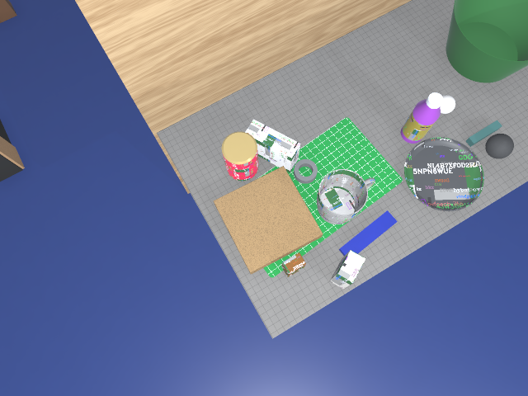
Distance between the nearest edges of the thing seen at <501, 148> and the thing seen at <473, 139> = 0.009m
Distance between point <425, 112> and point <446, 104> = 0.138m
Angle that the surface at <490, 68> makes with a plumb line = 14°
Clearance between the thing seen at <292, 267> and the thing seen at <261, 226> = 0.014m
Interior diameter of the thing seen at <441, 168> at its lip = 0.170m
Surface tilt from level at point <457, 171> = 0°
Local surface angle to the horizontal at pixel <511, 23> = 76°
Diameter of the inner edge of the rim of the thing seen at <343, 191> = 0.094m
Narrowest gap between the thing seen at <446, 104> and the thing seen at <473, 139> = 0.073m
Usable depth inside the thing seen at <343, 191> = 0.097m
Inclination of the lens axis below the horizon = 73°
